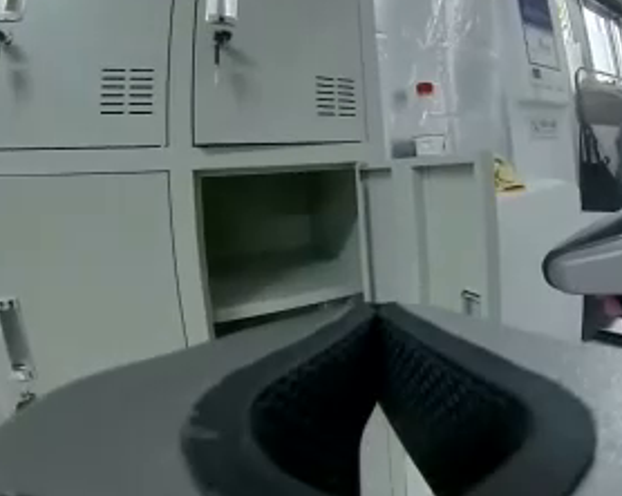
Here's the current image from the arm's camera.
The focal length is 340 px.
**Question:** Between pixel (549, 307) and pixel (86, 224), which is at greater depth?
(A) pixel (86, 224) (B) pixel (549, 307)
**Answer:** (B)

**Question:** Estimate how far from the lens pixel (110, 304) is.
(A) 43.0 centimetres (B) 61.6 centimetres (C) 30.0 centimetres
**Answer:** (A)

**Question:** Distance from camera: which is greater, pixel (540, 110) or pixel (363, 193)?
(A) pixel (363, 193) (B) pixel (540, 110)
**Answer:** (B)

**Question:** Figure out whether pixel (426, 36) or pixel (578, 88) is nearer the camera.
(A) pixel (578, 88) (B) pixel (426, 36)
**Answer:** (B)

